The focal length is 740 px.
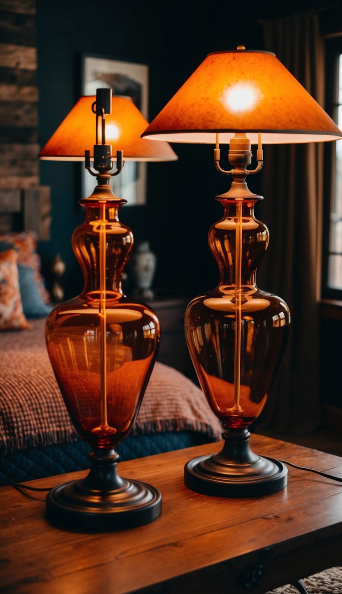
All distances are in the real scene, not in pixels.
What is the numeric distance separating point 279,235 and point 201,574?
3.27 m

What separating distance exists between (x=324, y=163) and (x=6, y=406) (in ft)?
8.69

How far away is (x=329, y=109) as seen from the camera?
13.9 feet

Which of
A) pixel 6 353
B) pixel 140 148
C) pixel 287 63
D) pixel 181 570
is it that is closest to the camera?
pixel 181 570

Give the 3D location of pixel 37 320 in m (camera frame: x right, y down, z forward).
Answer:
(-0.72, 0.13, 3.97)

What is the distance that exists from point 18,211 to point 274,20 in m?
1.90

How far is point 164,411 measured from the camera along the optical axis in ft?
8.59

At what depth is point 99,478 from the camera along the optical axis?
149cm

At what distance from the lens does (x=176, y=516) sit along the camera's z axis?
150cm

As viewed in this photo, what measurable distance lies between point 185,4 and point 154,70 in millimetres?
539

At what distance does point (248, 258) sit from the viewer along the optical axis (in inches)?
64.3

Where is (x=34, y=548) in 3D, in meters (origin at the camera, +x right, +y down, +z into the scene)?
(-0.25, 0.46, 1.34)

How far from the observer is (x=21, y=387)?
248cm

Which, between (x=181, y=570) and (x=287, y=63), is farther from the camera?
(x=287, y=63)

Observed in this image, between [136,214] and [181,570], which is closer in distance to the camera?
[181,570]

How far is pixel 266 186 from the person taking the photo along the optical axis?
14.6 ft

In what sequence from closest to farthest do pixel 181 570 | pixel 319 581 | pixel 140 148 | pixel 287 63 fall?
pixel 181 570
pixel 140 148
pixel 319 581
pixel 287 63

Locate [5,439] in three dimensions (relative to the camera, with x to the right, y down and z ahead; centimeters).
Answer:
(-52, 45, 233)

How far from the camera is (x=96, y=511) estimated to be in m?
1.43

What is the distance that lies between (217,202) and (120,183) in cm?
67

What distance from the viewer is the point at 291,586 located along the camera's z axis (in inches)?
95.2

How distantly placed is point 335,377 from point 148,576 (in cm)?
327

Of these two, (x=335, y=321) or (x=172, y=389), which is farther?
(x=335, y=321)
